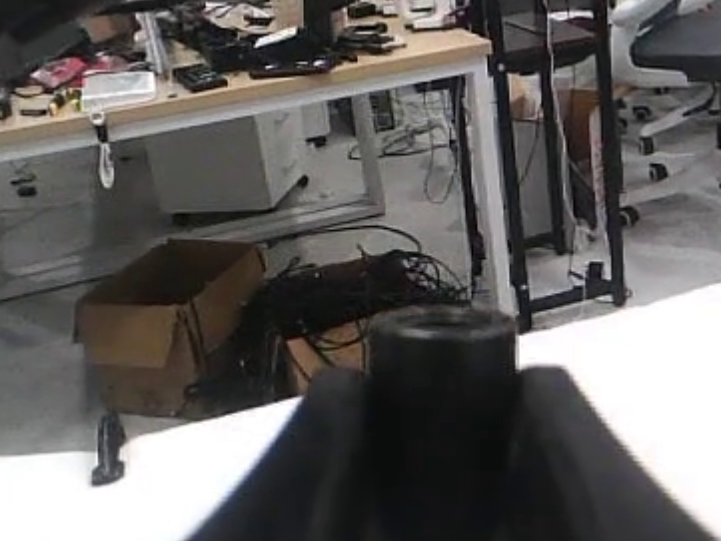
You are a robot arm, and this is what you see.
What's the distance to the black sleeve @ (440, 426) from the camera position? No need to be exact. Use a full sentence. From the look of it, the black sleeve @ (440, 426) is 0.1 m from the camera.
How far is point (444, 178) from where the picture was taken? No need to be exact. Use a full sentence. Point (444, 178) sits 3.3 m from the camera.
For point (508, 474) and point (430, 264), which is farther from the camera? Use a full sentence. Depth comparison of point (508, 474) and point (430, 264): the farther is point (430, 264).
